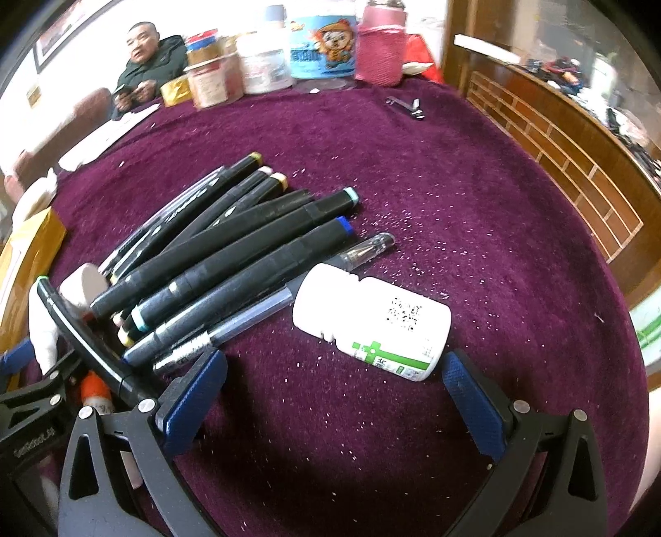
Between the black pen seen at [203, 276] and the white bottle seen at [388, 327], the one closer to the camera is the white bottle.
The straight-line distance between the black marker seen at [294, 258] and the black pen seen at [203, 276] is 1.9 inches.
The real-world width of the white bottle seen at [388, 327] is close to 1.2 inches.
